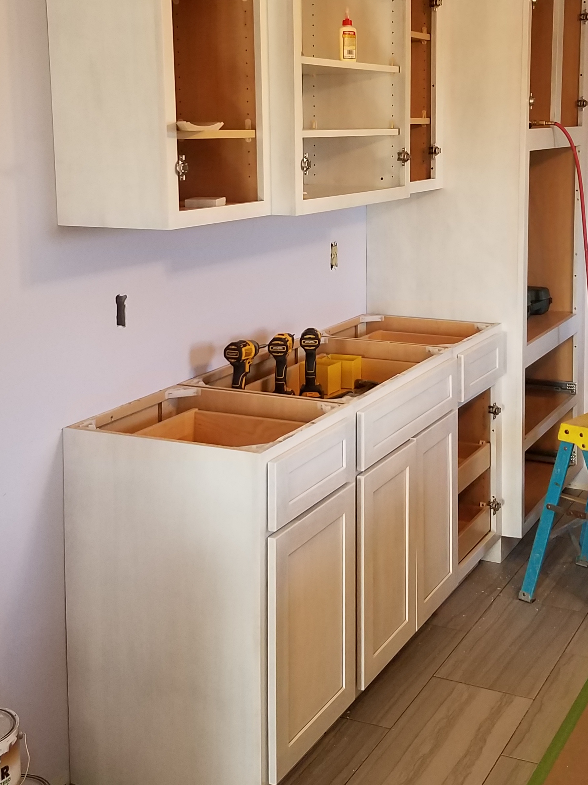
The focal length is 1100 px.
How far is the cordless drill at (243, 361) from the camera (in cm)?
303.3
